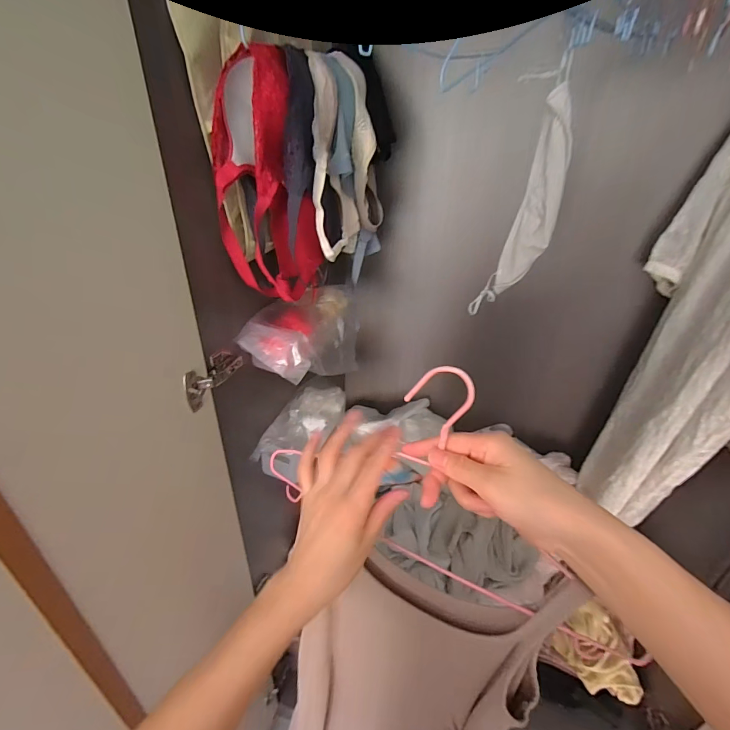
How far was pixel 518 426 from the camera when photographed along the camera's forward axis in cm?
108.3

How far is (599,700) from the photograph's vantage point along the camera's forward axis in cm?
73.8

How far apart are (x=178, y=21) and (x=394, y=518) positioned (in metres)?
0.936

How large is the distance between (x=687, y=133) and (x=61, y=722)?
1.403 metres

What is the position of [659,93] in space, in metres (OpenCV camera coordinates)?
(0.548, -0.506, 0.696)

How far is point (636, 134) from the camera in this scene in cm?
74.9

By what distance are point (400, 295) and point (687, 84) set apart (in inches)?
27.19

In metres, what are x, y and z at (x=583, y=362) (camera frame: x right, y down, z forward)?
(0.557, -0.007, 0.953)

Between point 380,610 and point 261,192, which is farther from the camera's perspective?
point 380,610

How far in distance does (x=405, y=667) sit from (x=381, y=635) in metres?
0.078

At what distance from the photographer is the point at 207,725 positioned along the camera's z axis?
28.1 centimetres

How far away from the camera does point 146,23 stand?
35.7 cm

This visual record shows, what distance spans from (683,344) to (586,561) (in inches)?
24.73

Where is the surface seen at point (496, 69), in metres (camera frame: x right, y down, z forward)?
(0.252, -0.569, 0.717)

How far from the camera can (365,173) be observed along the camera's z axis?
2.102ft

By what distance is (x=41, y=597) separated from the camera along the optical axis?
0.388 m

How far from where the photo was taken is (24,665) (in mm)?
485

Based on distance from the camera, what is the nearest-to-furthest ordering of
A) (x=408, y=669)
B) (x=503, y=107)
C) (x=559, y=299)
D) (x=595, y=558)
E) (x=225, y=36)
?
1. (x=595, y=558)
2. (x=225, y=36)
3. (x=503, y=107)
4. (x=408, y=669)
5. (x=559, y=299)

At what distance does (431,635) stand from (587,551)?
2.455 ft

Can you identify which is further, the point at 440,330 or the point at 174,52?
the point at 440,330

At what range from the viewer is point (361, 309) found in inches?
42.79

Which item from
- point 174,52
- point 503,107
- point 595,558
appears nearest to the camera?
point 595,558
